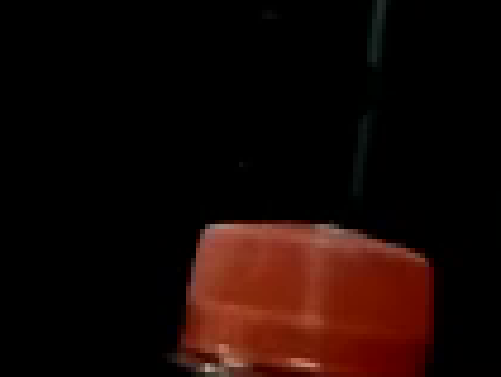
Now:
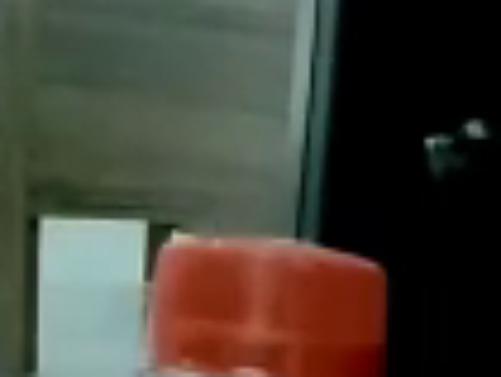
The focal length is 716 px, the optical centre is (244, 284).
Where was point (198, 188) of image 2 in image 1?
out of view
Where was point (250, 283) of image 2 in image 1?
moved
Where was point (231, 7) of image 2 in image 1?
out of view
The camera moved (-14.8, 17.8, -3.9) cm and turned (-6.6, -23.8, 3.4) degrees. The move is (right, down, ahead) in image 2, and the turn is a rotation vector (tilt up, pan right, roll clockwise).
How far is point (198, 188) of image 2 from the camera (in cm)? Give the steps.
Match in image 1: out of view, so can't triangulate
Depth by eye: about 94.9 cm
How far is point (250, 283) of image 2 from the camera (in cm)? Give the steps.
Match in image 1: it moved, so can't triangulate
Depth by eye: about 9.5 cm
